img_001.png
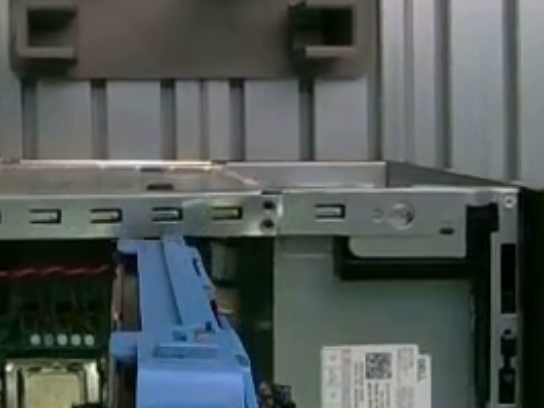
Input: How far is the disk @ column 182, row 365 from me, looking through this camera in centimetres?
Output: 14.3 cm
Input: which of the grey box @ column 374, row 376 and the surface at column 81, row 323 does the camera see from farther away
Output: the surface at column 81, row 323
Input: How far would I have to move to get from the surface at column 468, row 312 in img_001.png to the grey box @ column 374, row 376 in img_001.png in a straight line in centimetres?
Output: 4.4 cm
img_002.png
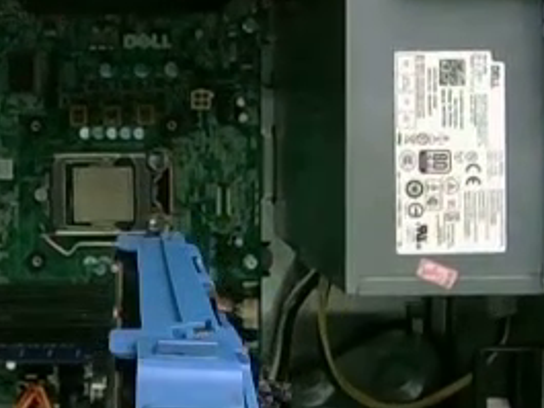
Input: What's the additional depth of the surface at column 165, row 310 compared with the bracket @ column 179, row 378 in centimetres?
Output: 4.2 cm
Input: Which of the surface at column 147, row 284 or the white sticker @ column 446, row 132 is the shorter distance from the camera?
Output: the surface at column 147, row 284
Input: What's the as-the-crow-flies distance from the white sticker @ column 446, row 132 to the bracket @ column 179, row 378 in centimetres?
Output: 21.3 cm
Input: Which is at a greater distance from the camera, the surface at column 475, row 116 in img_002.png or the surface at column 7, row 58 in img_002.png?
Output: the surface at column 7, row 58 in img_002.png
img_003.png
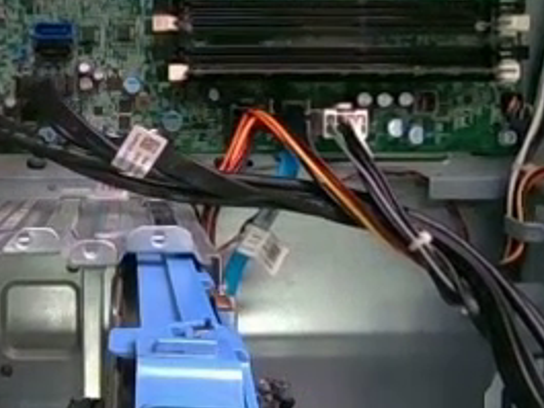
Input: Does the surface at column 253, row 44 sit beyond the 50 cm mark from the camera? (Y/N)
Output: N
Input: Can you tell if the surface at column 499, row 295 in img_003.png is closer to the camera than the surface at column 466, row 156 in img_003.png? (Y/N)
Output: Y
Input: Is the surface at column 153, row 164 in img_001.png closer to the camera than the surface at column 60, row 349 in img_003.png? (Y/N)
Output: N
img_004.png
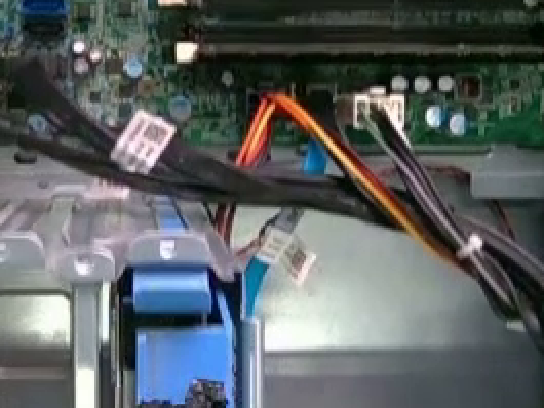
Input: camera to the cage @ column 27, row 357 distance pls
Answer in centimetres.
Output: 32.5 cm
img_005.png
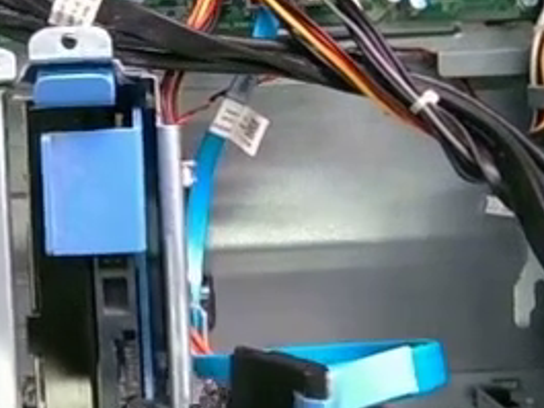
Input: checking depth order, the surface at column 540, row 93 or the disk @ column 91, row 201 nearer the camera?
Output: the disk @ column 91, row 201
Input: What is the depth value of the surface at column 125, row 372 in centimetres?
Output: 18.0 cm
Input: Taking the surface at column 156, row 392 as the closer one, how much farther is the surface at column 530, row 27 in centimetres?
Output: 14.7 cm
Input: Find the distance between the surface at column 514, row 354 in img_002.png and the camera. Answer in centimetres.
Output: 34.3 cm
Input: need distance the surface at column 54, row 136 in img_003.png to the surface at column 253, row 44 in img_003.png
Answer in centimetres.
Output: 9.6 cm
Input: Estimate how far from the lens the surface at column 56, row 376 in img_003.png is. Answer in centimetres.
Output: 37.2 cm
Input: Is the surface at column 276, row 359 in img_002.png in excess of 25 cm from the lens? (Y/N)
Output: Y
